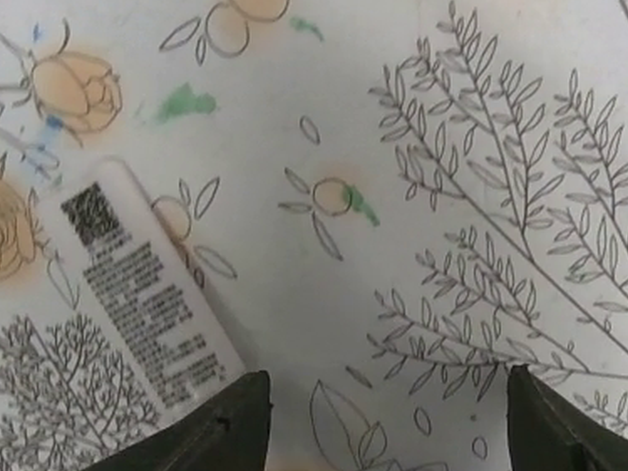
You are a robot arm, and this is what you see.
[request] I want to know how far the surface at (231,207) is from the surface at (89,203). Give it in cm.
[reply] ~3.2 centimetres
[request] How far does the surface at (69,253) lie from the point of view of this shot in cm?
[reply] ~15.7 centimetres
[request] What's the spatial distance between the surface at (282,9) and the surface at (69,253) in cm?
[reply] ~7.2 centimetres
[request] What's the depth of the surface at (282,9) in this frame in cm?
[reply] ~13.7 centimetres
[request] Depth of the surface at (231,207) from the viewer in cm?
[reply] ~14.8 centimetres
[request] Guess how far the surface at (498,94) is from the lens. Give it in cm.
[reply] ~13.3 centimetres
[request] Find the depth of the surface at (262,20). Give it in cm.
[reply] ~13.8 centimetres
[request] What's the z-distance of the surface at (471,76) from the camera in cm?
[reply] ~13.3 centimetres
